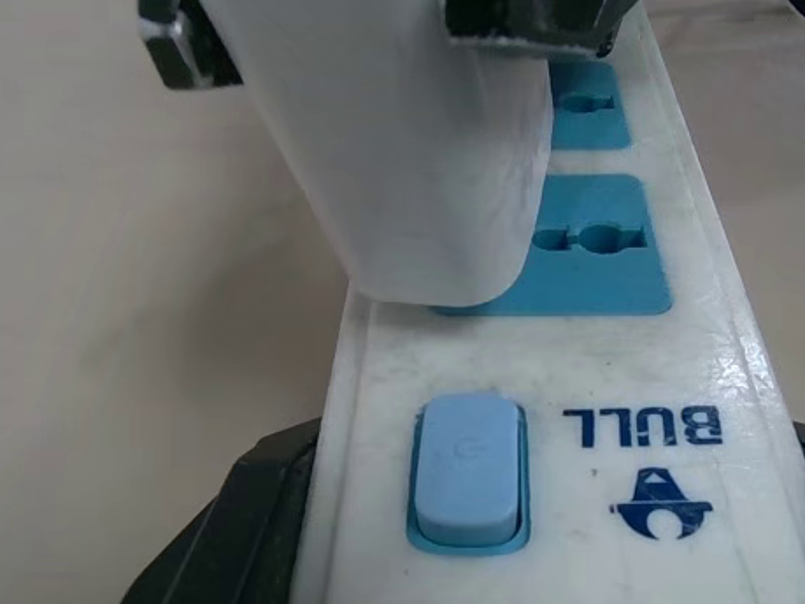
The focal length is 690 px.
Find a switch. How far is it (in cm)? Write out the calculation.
Position in the image: (470, 473)
Edges: (412, 467), (520, 472)
Apparent size = sqrt((520 - 412)^2 + (472 - 467)^2) = 108 px
Physical size ≈ 1.2 cm
Depth = focal length * physical size / apparent size = 690 * 1.2 / 108 = 7.7 cm
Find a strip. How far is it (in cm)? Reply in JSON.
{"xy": [649, 441], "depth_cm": 8.0}
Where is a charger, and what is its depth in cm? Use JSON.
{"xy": [413, 160], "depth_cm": 6.3}
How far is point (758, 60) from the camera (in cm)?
19.6
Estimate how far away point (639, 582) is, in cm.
6.9
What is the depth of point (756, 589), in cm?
6.8
